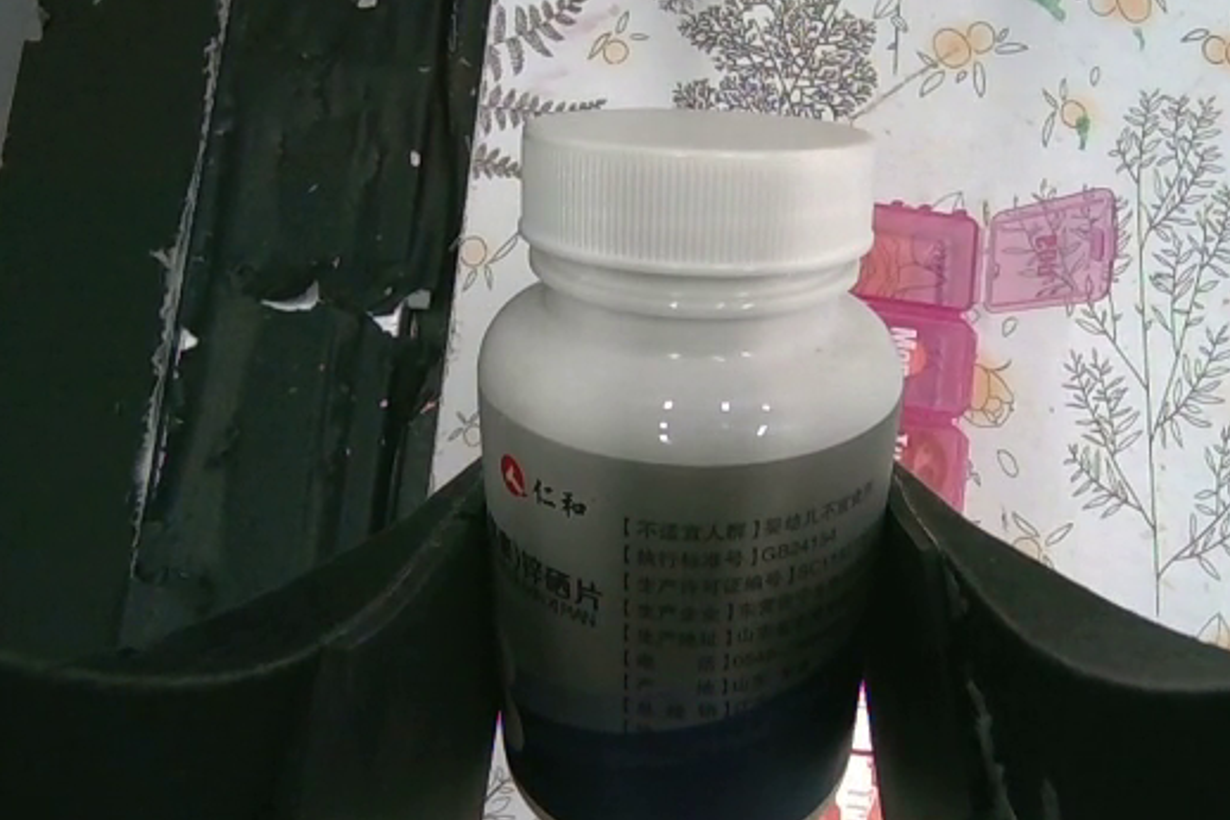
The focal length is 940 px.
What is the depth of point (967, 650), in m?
0.084
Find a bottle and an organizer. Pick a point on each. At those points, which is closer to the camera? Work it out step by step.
Bottle: pixel (685, 486), depth ≈ 9.2 cm
Organizer: pixel (981, 274), depth ≈ 24.9 cm
Comparison: 9.2 < 24.9
Answer: bottle
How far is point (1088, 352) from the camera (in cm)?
27.1
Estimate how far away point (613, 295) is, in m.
0.092
